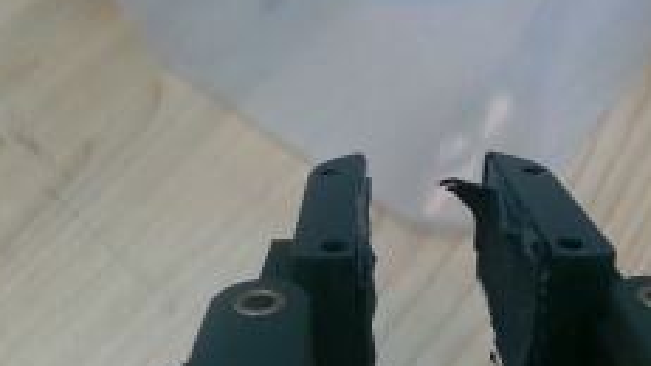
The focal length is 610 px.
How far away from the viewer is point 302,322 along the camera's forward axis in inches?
2.83

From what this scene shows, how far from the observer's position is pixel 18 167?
23.5 centimetres

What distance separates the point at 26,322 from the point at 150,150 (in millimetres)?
69

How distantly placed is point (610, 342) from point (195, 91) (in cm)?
19.2

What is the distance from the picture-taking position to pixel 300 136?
8.04 inches

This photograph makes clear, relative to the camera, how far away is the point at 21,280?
8.11 inches

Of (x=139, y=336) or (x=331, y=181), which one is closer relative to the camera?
(x=331, y=181)

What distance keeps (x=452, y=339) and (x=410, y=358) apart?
13 mm

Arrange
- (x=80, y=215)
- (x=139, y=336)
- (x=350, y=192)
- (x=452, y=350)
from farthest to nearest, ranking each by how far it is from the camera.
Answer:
(x=80, y=215)
(x=139, y=336)
(x=452, y=350)
(x=350, y=192)

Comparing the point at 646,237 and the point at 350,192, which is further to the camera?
the point at 646,237

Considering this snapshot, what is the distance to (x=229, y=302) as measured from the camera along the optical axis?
0.249 feet

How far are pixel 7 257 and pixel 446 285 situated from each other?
146 mm

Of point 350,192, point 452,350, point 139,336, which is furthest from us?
point 139,336

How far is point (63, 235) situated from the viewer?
212 millimetres

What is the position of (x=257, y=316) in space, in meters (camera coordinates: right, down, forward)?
(-0.008, 0.016, 0.073)

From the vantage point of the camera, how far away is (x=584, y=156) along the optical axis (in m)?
0.181

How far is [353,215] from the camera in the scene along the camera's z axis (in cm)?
9.3

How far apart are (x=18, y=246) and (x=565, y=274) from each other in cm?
19.2

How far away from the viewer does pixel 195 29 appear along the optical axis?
0.202 m

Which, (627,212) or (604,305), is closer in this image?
(604,305)

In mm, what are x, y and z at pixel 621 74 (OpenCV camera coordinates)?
(97, -36, 194)

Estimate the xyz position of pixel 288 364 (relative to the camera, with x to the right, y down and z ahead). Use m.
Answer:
(-0.004, 0.019, 0.065)

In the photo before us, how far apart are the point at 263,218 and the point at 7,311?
0.281ft
